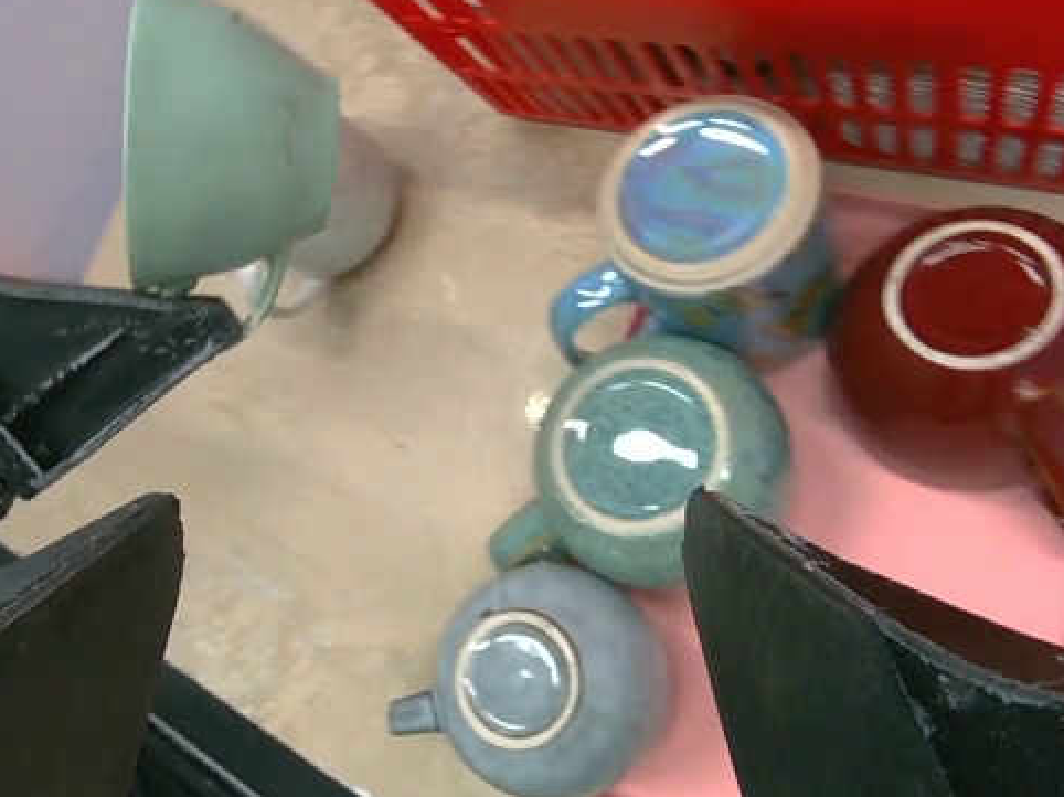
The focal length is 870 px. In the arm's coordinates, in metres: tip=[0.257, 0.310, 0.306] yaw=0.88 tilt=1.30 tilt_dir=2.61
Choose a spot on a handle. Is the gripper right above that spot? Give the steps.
Handle: at (599, 290)
Where the gripper would land: (760, 656)
Error right in the image: about -0.025 m
Error up in the image: about 0.137 m
Image right, in the arm's axes = (cos(yaw), sin(yaw)) = (cos(0.88), sin(0.88)) = (0.637, 0.771)
Image up, in the arm's axes = (-sin(yaw), cos(yaw)) = (-0.771, 0.637)
Move = error right * image right + error up * image up = -0.025 * (0.637, 0.771) + 0.137 * (-0.771, 0.637) = (-0.122, 0.068) m
New position = tip + move = (0.257, 0.310) + (-0.122, 0.068) = (0.135, 0.378) m
Length of the move = sqrt((-0.122)^2 + 0.068^2) = 0.140 m
Lined up (within 0.02 m)? 0.140 >= 0.02, so no
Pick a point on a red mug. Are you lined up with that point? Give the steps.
Red mug: at (976, 345)
Where the gripper would land: (760, 656)
Error right in the image: about 0.100 m
Error up in the image: about 0.091 m
Image right, in the arm's axes = (cos(yaw), sin(yaw)) = (cos(0.88), sin(0.88)) = (0.637, 0.771)
Image up, in the arm's axes = (-sin(yaw), cos(yaw)) = (-0.771, 0.637)
Move = error right * image right + error up * image up = 0.100 * (0.637, 0.771) + 0.091 * (-0.771, 0.637) = (-0.006, 0.135) m
New position = tip + move = (0.257, 0.310) + (-0.006, 0.135) = (0.251, 0.445) m
Length of the move = sqrt((-0.006)^2 + 0.135^2) = 0.135 m
Lined up (within 0.02 m)? 0.135 >= 0.02, so no
